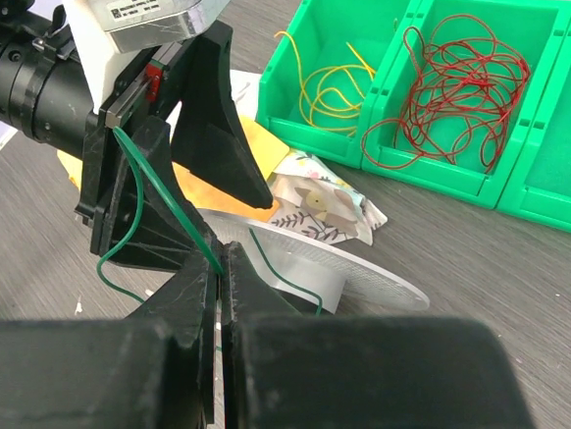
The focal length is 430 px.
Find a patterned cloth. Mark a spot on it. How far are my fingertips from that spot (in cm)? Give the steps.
Where the fingertips would meet: at (220, 250), depth ≈ 14.9 cm
Patterned cloth: at (325, 210), depth ≈ 43.8 cm
Forward = object depth - fingertip depth = 43.8 - 14.9 = 28.9 cm
Right of the fingertips ≈ 10.2 cm
Down from the fingertips ≈ -0.6 cm
Distance = sqrt(forward^2 + right^2 + down^2) = sqrt(28.9^2 + 10.2^2 + (-0.6)^2) = 30.7 cm
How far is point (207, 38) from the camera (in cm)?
21.5
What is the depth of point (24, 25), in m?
0.194
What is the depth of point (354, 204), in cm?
38.8
